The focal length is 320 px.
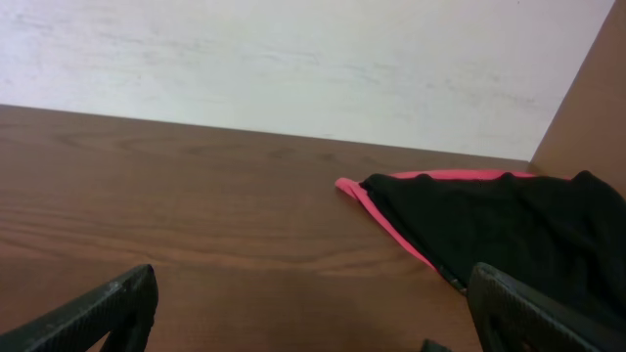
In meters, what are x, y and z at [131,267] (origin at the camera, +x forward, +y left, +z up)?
(0.300, 0.170, -0.089)

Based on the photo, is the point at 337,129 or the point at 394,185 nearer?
the point at 394,185

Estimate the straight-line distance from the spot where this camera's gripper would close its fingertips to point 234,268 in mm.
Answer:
244

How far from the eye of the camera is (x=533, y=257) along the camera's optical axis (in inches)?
15.24

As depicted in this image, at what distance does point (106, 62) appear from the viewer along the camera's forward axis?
52.7 centimetres

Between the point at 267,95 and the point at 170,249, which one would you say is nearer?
the point at 170,249

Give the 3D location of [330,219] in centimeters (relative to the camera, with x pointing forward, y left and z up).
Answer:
(40.9, -2.6, -5.8)

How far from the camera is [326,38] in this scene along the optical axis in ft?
1.751

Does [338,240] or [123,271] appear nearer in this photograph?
[123,271]

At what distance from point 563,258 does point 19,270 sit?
584 mm

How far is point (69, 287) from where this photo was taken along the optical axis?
27.3 cm

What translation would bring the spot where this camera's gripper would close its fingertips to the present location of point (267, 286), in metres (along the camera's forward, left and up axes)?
(0.209, 0.041, -0.073)

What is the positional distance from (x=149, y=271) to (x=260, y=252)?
0.256 metres

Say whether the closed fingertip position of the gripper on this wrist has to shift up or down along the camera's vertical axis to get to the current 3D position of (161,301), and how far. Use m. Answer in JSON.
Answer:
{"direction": "down", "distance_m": 0.076}

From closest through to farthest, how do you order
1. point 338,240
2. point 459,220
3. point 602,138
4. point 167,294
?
point 167,294 → point 338,240 → point 459,220 → point 602,138

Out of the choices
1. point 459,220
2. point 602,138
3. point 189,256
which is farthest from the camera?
point 602,138

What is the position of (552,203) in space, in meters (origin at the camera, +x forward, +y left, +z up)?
(0.463, -0.357, -0.043)

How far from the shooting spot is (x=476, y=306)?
0.299 feet

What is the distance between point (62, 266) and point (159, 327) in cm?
12.0

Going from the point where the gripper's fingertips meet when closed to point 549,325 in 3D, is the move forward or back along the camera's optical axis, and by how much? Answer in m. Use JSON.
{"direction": "back", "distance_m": 0.030}

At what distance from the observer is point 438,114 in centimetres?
61.5

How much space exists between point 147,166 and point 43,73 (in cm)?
28.2

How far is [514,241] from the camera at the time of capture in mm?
412

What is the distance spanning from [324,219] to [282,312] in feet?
0.482

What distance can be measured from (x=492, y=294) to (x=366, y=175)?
44.4cm

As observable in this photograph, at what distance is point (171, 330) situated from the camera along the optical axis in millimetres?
254

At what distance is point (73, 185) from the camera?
392 mm
